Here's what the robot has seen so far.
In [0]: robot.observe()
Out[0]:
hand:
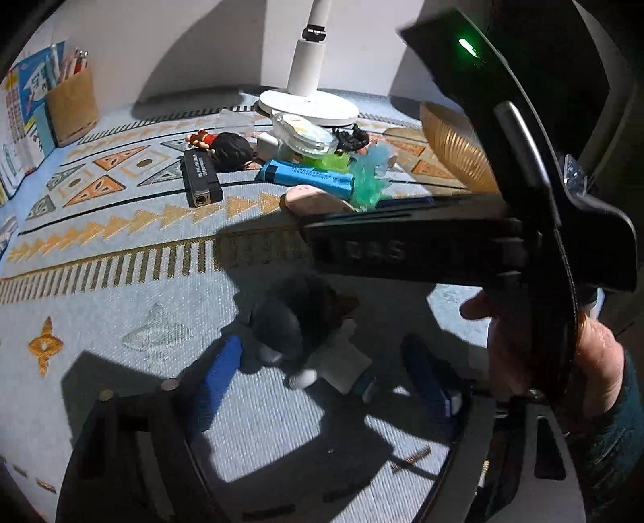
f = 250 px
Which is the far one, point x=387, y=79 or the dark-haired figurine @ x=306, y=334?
Point x=387, y=79
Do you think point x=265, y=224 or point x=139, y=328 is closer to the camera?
Point x=139, y=328
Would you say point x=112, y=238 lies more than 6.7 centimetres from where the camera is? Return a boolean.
True
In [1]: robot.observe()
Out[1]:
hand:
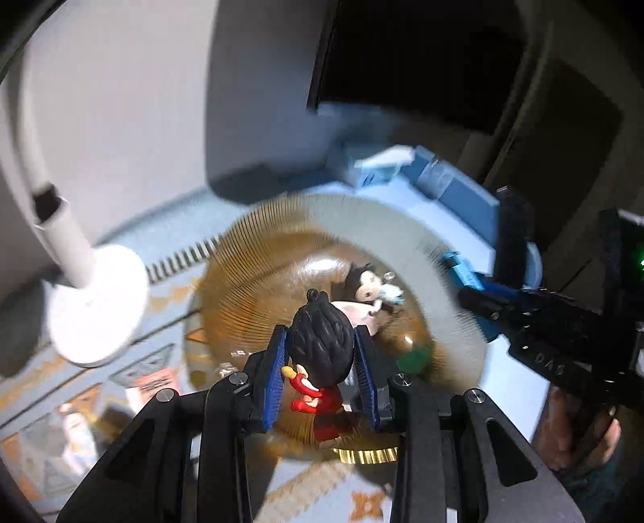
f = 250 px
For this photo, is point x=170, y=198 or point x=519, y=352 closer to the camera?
Point x=519, y=352
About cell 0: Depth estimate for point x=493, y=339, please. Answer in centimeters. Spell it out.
Ten centimetres
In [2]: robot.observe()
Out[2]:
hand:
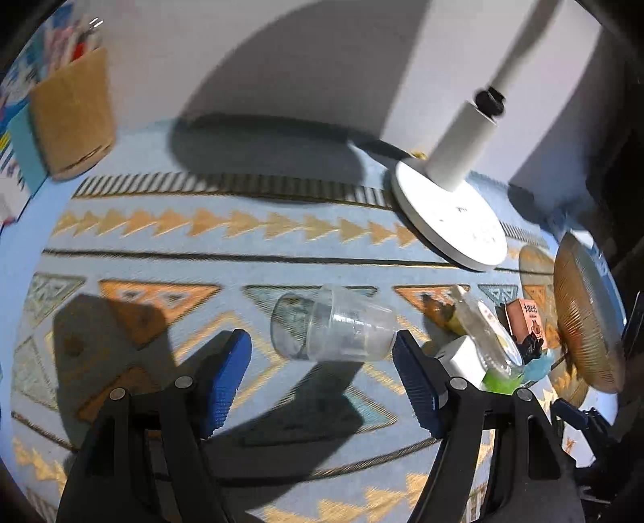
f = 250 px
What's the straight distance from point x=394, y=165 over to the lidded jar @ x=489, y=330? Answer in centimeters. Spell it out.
Twenty-one centimetres
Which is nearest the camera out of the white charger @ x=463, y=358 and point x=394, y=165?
The white charger @ x=463, y=358
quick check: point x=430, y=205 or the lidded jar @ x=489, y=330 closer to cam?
The lidded jar @ x=489, y=330
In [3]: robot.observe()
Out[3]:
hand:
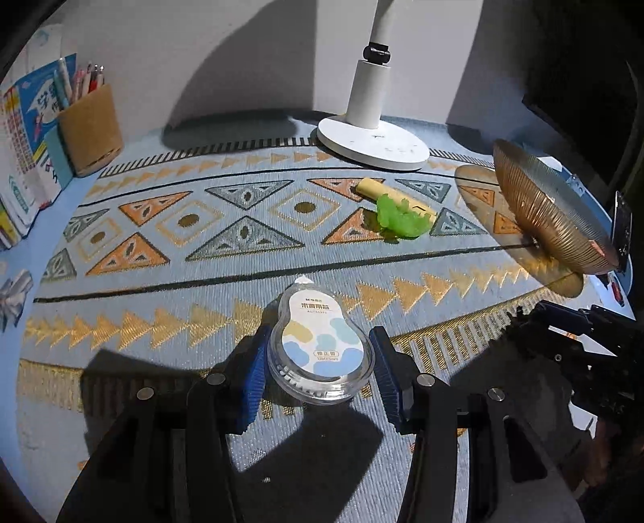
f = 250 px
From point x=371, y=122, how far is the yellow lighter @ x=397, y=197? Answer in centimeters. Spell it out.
Seventeen centimetres
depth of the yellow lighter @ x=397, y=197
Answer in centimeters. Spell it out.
Twenty-one centimetres
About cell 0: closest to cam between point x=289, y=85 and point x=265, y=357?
Point x=265, y=357
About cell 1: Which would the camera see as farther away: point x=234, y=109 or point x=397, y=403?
Point x=234, y=109
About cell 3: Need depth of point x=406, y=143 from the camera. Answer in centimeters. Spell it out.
Twenty-nine centimetres
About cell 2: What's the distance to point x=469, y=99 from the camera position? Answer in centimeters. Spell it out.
Twenty-one centimetres
